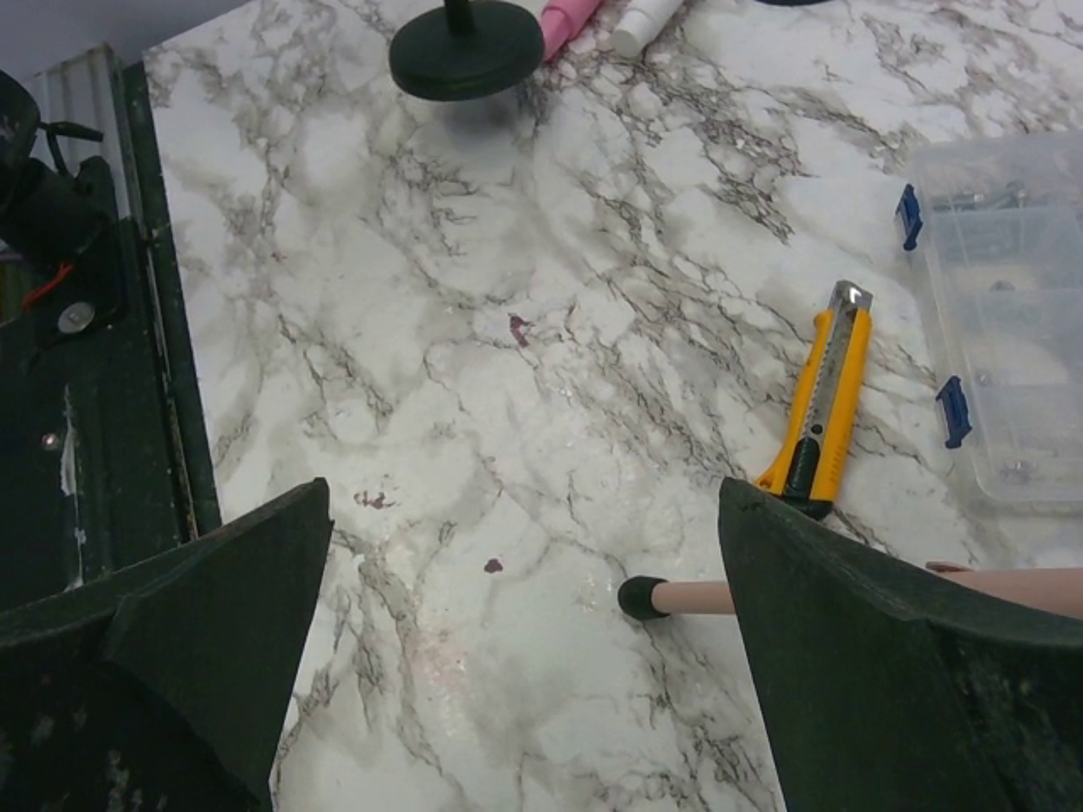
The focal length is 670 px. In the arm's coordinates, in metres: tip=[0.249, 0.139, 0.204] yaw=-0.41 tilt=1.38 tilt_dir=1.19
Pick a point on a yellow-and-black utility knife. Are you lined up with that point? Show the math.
Yellow-and-black utility knife: pixel (802, 477)
Spot straight below the gripper: (607, 646)
Gap right in the image ≈ 0.099 m
Gap up in the image ≈ 0.068 m
Image right, in the arm's axes = (cos(yaw), sin(yaw)) = (cos(-0.41), sin(-0.41)) = (0.917, -0.399)
Image up, in the arm's axes = (-sin(yaw), cos(yaw)) = (0.399, 0.917)
Move = gap right · image right + gap up · image up = 0.099 · (0.917, -0.399) + 0.068 · (0.399, 0.917) = (0.118, 0.023) m
Goal = tip + move = (0.249, 0.139) + (0.118, 0.023) = (0.367, 0.162) m
Distance to move = √(0.118² + 0.023²) = 0.120 m
Lined up (within 0.02 m)? 0.120 ≥ 0.02, so no
